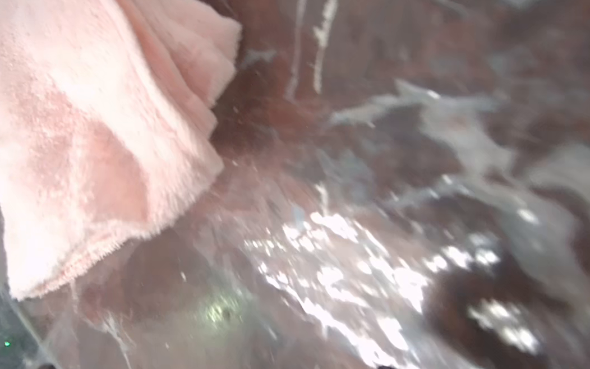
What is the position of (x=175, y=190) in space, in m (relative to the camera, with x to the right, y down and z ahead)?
(-0.041, 0.002, 0.125)

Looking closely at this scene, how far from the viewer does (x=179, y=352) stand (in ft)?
0.658

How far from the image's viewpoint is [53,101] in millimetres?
143

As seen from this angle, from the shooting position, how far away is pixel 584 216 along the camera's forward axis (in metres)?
0.095

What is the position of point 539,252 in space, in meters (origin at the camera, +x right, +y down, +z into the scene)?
(0.054, 0.014, 0.101)

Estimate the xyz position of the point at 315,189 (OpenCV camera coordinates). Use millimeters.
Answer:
(6, 1, 129)

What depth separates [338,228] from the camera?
12.8cm

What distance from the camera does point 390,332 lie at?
0.127 meters

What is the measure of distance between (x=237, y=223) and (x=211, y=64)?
0.061 metres

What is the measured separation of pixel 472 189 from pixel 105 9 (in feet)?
0.379

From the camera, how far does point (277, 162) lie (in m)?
0.135

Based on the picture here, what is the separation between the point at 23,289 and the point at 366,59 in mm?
206

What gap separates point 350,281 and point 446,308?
0.027 metres

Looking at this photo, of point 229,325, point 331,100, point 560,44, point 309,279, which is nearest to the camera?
point 560,44

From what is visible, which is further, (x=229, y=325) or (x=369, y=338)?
(x=229, y=325)

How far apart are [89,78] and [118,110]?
1.8 centimetres

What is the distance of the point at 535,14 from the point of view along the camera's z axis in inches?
3.55

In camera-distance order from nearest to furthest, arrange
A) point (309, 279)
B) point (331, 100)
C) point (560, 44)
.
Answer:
point (560, 44) → point (331, 100) → point (309, 279)

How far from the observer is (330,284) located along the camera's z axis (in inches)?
5.31

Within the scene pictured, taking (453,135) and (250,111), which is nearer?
(453,135)

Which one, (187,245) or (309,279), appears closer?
(309,279)

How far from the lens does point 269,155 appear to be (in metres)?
0.136

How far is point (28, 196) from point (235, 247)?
0.107 metres
